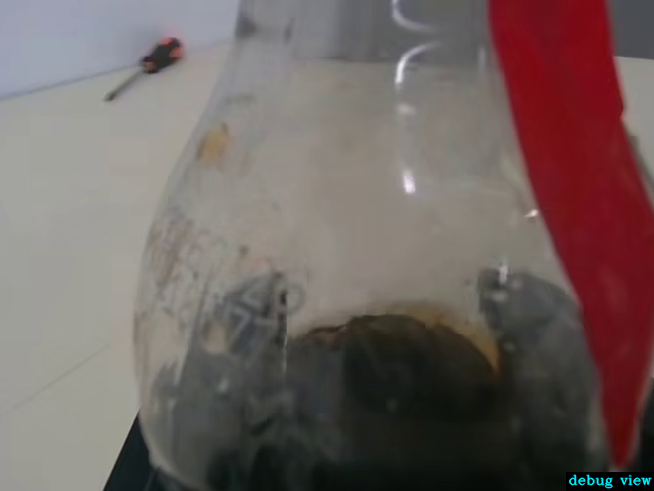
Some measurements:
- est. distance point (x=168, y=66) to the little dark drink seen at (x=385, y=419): 618 mm
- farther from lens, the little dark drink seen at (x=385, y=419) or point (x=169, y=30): point (x=169, y=30)
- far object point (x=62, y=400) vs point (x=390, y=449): point (x=62, y=400)
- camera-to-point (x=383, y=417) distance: 64 mm
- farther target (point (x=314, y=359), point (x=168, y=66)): point (x=168, y=66)
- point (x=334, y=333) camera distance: 76 mm
